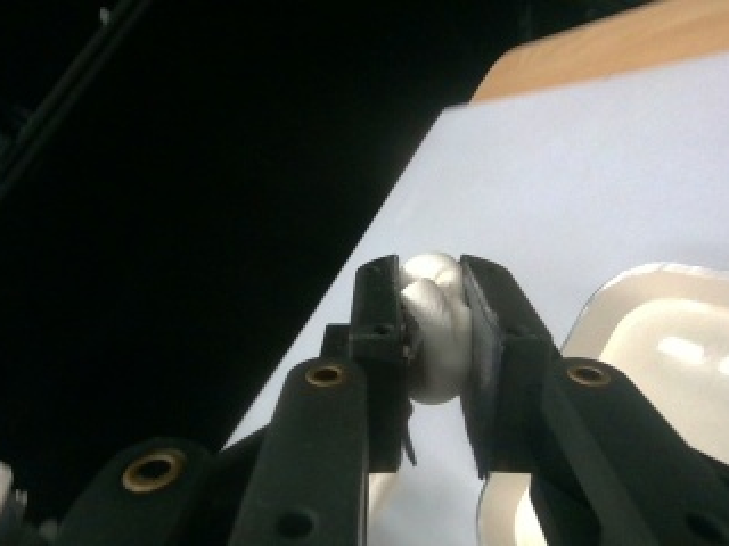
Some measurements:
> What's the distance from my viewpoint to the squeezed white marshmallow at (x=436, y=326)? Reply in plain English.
The distance between the lens and the squeezed white marshmallow at (x=436, y=326) is 9.1 centimeters.
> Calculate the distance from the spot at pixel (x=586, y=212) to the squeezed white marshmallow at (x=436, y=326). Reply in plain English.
The direct distance between the spot at pixel (x=586, y=212) and the squeezed white marshmallow at (x=436, y=326) works out to 23.8 centimeters.
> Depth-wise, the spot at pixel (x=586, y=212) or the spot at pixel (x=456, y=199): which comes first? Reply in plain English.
Comparing how far the spot at pixel (x=586, y=212) and the spot at pixel (x=456, y=199) are from the camera, the nearer is the spot at pixel (x=586, y=212).
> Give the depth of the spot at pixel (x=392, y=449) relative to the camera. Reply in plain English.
The distance from the camera to the spot at pixel (x=392, y=449) is 8.5 centimeters.
